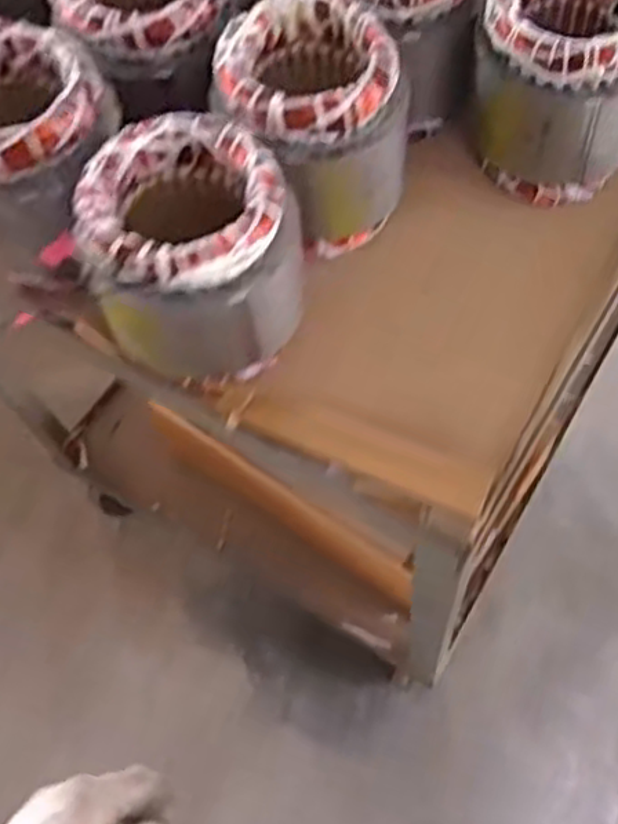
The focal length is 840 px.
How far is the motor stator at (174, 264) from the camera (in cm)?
61.0
